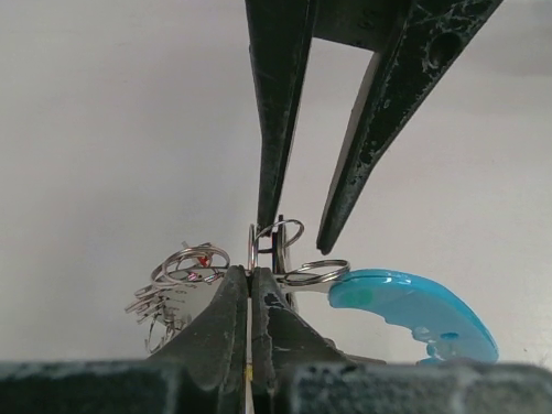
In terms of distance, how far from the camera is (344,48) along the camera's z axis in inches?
18.28

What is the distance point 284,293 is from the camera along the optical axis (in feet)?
0.52

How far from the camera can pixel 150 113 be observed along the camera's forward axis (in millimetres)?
462

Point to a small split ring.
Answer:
(279, 230)

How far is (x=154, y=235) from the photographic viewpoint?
384mm

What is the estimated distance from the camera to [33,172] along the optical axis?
44.6cm

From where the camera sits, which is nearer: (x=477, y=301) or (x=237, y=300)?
(x=237, y=300)

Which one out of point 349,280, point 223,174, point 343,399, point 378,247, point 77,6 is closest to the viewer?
point 343,399

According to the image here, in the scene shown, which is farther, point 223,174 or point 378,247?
point 223,174

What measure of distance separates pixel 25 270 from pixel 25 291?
2.0 cm

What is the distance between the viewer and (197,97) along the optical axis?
0.46 meters

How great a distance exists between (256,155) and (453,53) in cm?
29.5

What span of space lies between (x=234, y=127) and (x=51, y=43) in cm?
28.5

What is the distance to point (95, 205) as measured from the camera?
41.1cm

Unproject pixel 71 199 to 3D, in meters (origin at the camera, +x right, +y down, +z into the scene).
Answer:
(-0.184, -0.006, 0.419)

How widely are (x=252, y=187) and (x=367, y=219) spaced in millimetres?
97

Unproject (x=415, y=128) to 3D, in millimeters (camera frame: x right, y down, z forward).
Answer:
(115, -65, 400)

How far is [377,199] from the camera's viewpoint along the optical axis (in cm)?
36.8
